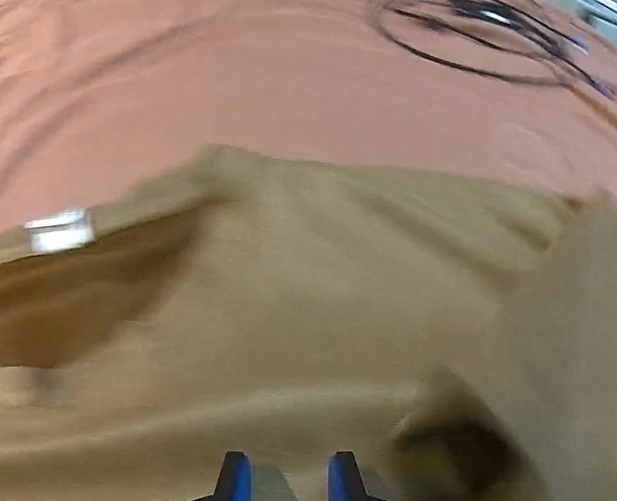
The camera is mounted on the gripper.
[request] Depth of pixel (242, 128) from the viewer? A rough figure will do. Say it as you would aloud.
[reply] Twenty-three centimetres
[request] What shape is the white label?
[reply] Roughly rectangular
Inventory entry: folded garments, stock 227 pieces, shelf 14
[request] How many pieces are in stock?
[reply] There are 227 pieces in stock.
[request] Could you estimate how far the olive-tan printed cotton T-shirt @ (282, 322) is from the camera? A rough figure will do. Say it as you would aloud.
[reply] Fifteen centimetres
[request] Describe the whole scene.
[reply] An olive-tan piece of fabric, apparently a garment with a small white label, lies loosely spread on a pinkish cloth surface. A dark cable is loosely coiled in the upper right. Two gripper tips with blue on them show at the bottom edge, and the picture is somewhat blurry.
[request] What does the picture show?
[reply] It shows a rumpled olive-tan cloth item on a pinkish surface, with a dark cable behind it and gripper tips in front.
